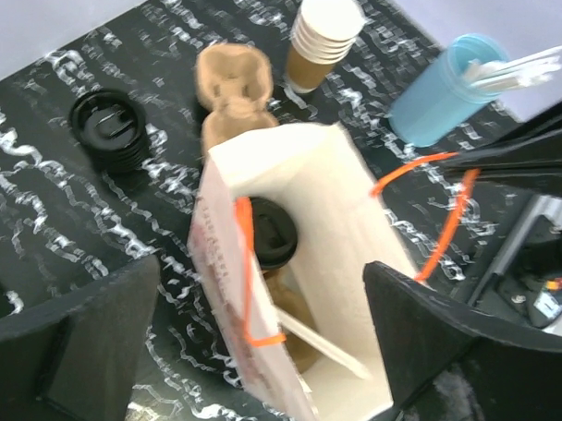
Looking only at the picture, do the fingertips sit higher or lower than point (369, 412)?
Higher.
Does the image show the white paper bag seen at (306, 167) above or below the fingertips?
Above.
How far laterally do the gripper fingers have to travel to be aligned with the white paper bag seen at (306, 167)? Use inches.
Right 1.5 in.
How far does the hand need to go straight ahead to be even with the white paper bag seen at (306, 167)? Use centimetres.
Approximately 18.1 cm.
